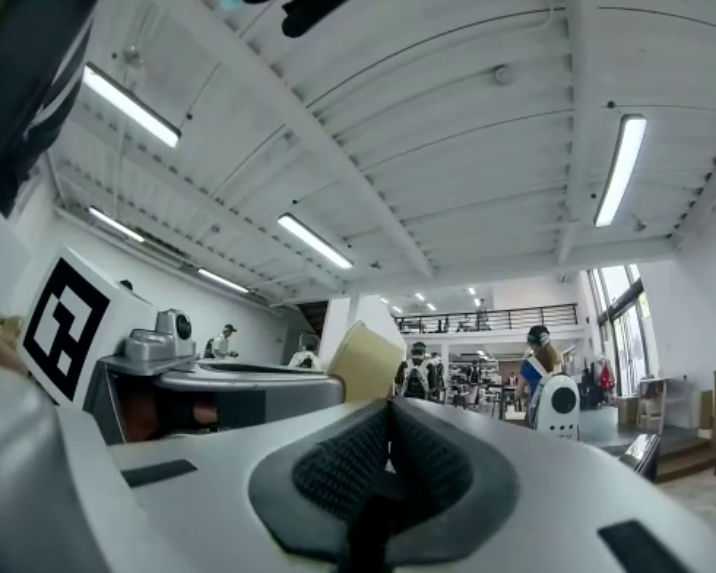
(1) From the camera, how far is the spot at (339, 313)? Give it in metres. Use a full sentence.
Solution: The depth of the spot at (339, 313) is 4.790 m.
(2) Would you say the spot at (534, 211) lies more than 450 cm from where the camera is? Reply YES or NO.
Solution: NO
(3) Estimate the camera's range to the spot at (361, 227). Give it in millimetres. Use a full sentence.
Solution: Along the camera's viewing axis, the spot at (361, 227) is 2942 mm out.
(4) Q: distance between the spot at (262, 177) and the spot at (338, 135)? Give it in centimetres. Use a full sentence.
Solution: The direct distance between the spot at (262, 177) and the spot at (338, 135) works out to 110.7 cm.
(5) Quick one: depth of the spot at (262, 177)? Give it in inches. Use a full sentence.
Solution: The distance between the lens and the spot at (262, 177) is 92.8 in.
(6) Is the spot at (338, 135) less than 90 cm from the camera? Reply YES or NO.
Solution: NO
